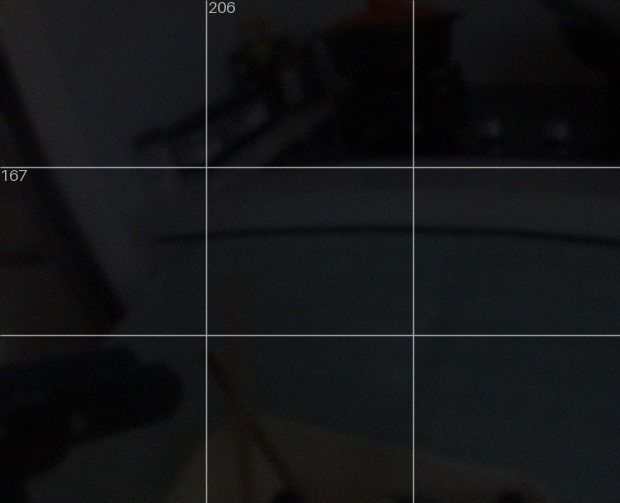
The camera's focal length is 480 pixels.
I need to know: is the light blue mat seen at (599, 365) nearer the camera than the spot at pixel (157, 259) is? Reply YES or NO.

YES

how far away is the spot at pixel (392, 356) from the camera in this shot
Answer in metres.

0.388

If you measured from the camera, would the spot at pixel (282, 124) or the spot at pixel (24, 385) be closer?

spot at pixel (24, 385)

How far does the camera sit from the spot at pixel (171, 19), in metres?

0.848

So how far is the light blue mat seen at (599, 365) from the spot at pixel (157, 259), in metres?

0.707

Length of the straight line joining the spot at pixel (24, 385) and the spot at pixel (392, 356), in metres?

0.300

